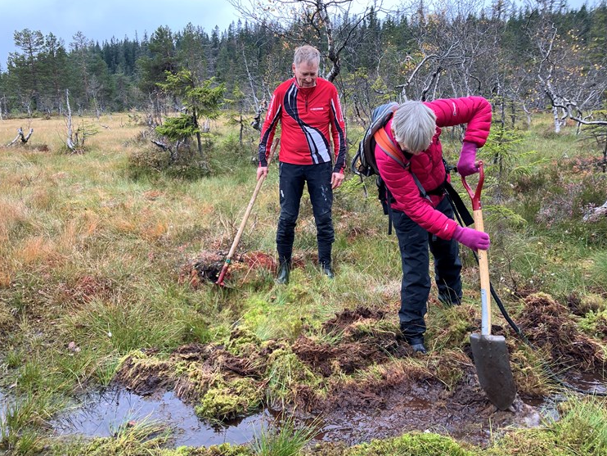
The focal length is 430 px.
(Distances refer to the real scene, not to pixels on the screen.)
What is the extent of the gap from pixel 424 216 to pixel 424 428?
48.6 inches

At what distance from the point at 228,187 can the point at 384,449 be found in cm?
674

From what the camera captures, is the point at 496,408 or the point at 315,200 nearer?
the point at 496,408

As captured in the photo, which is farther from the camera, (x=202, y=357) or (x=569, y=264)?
(x=569, y=264)

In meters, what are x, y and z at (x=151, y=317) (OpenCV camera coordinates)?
(-1.29, 0.76, 3.63)

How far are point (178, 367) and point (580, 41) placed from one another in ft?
82.5

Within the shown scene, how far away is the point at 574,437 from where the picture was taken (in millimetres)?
2239

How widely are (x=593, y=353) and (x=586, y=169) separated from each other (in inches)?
208

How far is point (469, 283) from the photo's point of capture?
158 inches

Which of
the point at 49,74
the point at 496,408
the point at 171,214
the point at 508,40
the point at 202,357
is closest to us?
the point at 496,408

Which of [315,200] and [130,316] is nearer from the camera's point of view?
[130,316]

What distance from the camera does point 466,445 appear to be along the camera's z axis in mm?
2263

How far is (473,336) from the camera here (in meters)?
2.55

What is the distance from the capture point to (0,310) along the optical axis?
373cm

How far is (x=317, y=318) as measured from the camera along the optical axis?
12.0ft

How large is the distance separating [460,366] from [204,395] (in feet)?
5.61

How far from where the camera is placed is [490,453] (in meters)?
2.20

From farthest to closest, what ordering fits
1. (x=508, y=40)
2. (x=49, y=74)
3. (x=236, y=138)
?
1. (x=49, y=74)
2. (x=508, y=40)
3. (x=236, y=138)

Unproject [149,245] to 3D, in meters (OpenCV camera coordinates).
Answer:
(-1.91, 0.21, 5.28)

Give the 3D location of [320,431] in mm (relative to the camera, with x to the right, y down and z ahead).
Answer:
(97, 1190, 2512)

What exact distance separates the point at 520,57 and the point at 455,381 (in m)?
22.8

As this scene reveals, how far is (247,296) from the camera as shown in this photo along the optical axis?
13.5 feet

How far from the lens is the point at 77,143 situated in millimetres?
14904
